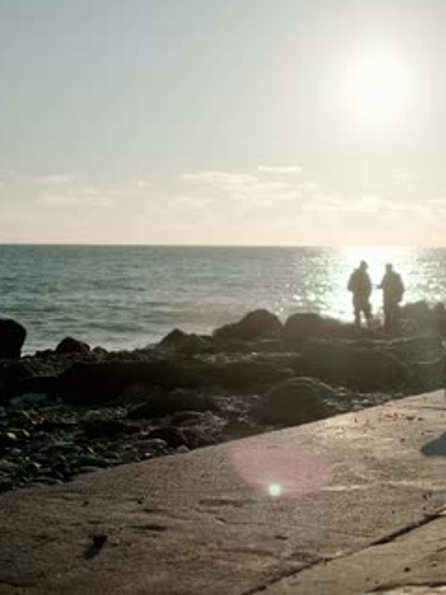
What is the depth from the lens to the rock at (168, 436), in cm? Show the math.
Opposite edges: (156, 428), (191, 447)
Real span parallel to the image plane ≈ 27.0 cm
Apparent span = √((191 - 156)² + (447 - 428)²) = 40 px
Focal length ≈ 820 px
Distance = focal length × real span / apparent span = 820 × 27.0 / 40 = 553.5 cm
